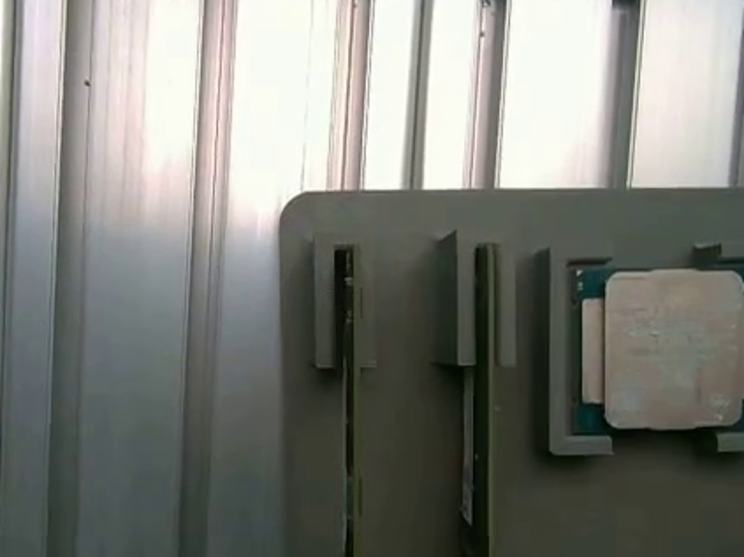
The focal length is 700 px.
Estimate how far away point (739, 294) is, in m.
0.186
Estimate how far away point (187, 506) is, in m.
0.208
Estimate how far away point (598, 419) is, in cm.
19.0
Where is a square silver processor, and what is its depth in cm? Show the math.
Position in the image: (679, 327)
Endpoints: (680, 269), (680, 429)
Size in the image = 429 − 269 = 160 px
Physical size ≈ 4.3 cm
Depth = focal length × physical size / size in the image = 700 × 4.3 / 160 = 18.8 cm
